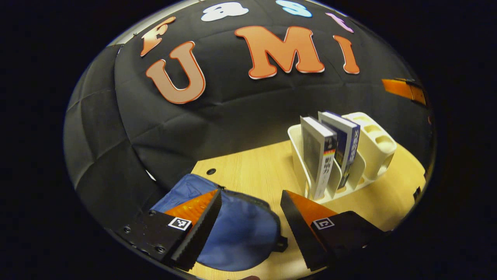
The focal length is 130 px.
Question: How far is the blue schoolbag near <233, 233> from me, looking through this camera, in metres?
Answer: 0.241 metres

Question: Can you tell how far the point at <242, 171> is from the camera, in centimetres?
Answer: 57.6 centimetres

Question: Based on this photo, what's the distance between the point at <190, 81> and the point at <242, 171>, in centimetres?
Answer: 52.9 centimetres

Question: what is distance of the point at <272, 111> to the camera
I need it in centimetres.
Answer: 57.5 centimetres

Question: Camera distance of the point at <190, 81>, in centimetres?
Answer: 43.3 centimetres

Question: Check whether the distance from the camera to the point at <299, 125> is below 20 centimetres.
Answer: No

